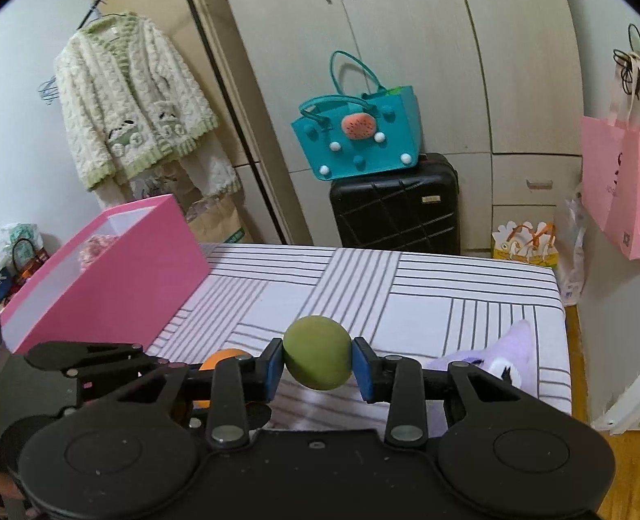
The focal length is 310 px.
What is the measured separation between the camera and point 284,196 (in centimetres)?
128.4

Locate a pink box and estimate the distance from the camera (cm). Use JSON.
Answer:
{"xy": [116, 280], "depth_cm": 23.6}

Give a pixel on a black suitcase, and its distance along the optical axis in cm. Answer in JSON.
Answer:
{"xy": [396, 207], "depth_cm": 75.5}

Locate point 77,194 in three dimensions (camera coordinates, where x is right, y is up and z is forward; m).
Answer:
(-1.172, 0.341, 1.103)

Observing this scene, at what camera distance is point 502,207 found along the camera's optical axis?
870 mm

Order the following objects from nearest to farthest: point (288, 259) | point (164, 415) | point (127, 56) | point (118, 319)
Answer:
point (164, 415), point (118, 319), point (288, 259), point (127, 56)

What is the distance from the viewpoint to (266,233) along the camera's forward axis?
1.395 meters

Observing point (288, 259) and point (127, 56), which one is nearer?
point (288, 259)

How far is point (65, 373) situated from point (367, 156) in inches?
29.34

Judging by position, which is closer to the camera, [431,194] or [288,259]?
[288,259]

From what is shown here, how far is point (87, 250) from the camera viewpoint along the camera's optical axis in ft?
0.937

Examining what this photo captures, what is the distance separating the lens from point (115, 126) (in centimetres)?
73.2

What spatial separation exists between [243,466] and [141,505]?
0.022 m

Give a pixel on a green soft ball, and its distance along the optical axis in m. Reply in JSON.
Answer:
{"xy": [317, 352], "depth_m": 0.140}

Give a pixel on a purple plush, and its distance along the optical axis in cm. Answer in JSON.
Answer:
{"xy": [513, 353], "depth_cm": 13.7}

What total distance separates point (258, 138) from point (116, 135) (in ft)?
1.804

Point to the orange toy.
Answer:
(223, 357)

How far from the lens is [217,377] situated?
0.286 ft

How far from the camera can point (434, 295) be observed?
0.760 feet

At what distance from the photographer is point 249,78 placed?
3.359 feet

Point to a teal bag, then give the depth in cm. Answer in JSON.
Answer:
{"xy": [357, 137], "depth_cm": 68.2}

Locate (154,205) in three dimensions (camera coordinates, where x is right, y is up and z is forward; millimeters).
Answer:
(-194, 66, 316)

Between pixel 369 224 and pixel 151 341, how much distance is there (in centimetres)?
64.4
